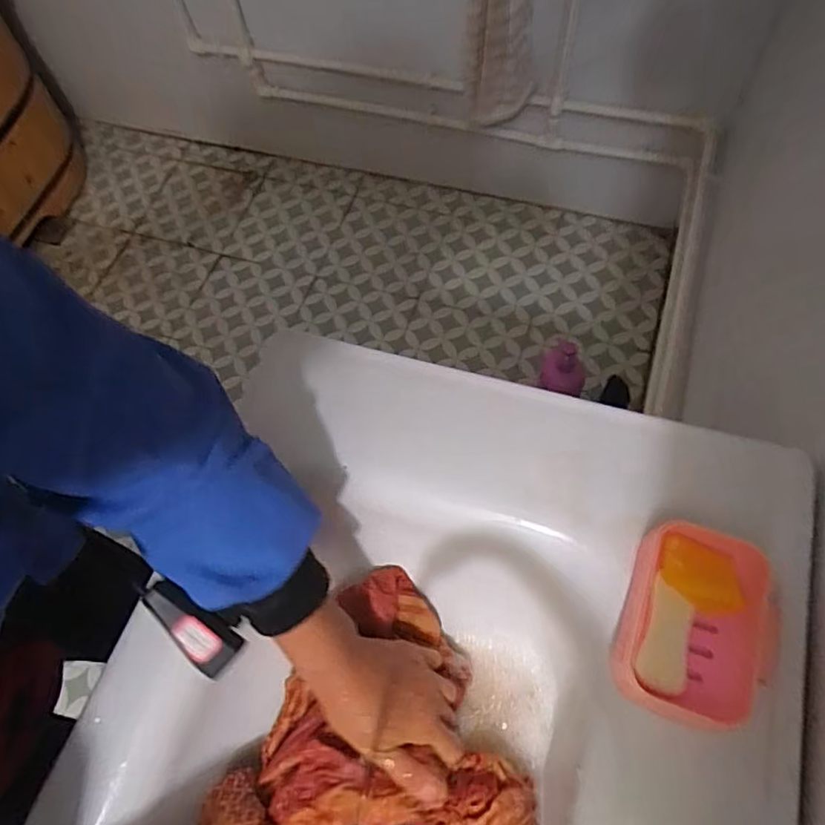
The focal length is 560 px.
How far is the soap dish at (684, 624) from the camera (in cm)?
38.3
